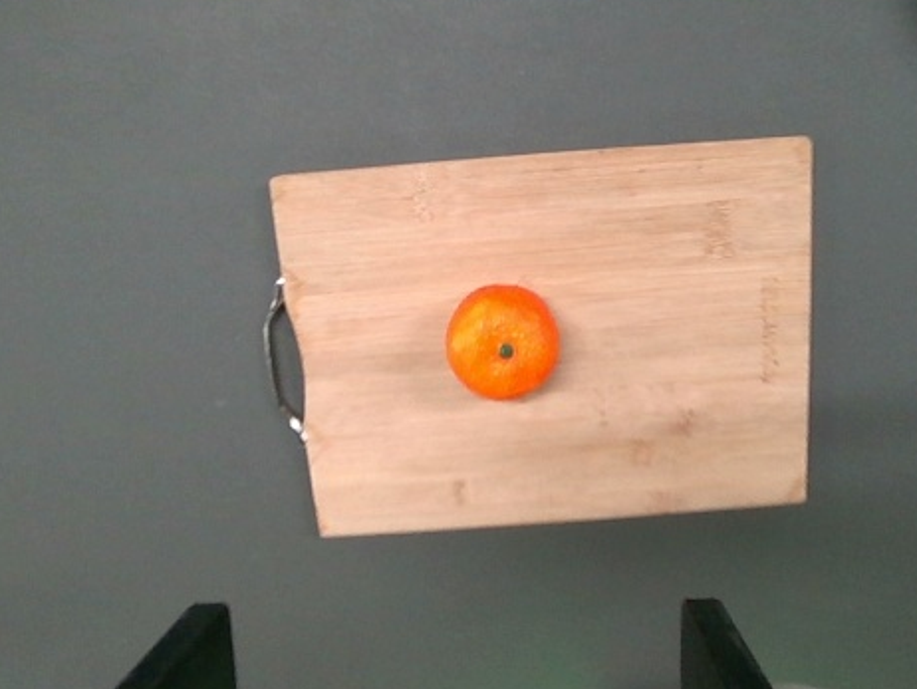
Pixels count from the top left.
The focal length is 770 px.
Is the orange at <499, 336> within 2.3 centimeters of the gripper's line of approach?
No.
